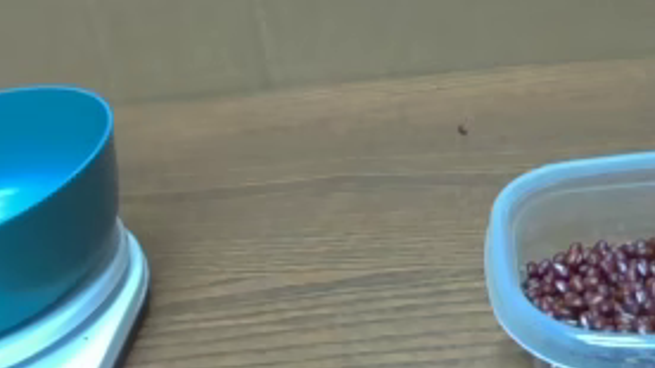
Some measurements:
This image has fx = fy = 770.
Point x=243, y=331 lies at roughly 39.6 cm from the camera.
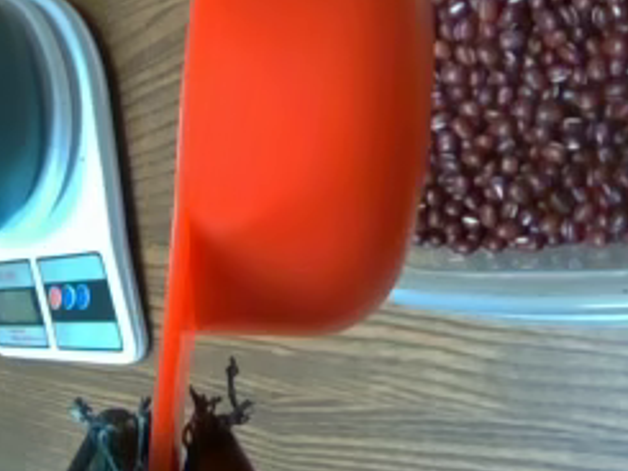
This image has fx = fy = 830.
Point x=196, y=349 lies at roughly 42.7 cm from the camera.
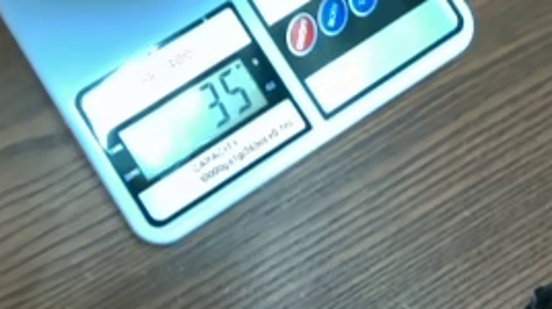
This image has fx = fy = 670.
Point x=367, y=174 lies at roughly 26.3 cm from the camera.
